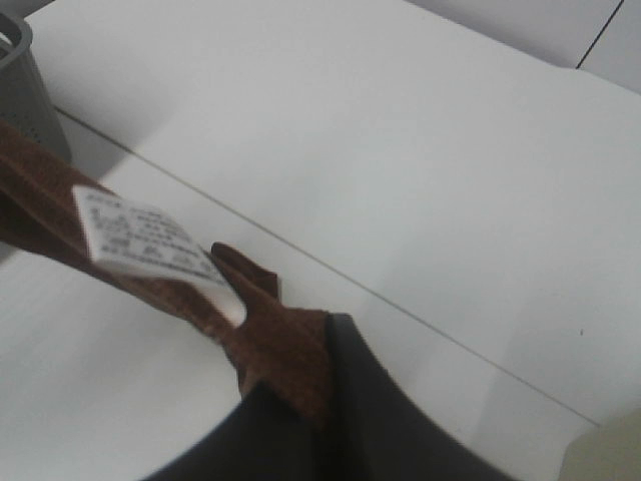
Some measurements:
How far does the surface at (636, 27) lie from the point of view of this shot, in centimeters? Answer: 64.7
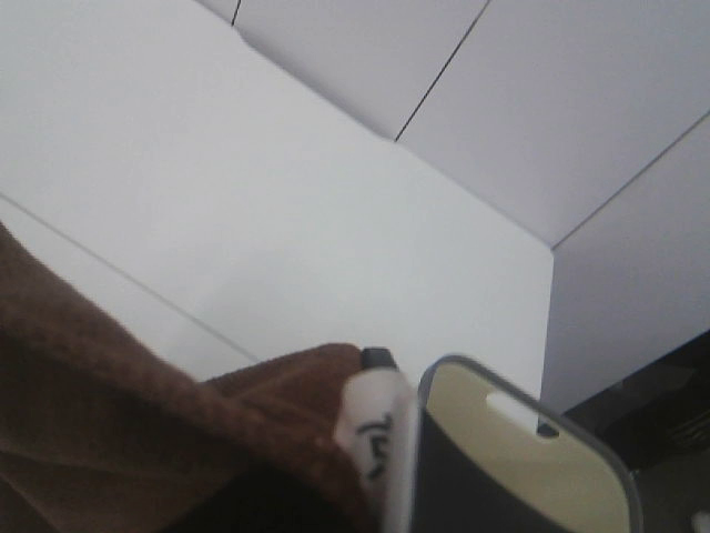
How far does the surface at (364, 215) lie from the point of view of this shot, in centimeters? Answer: 82.5
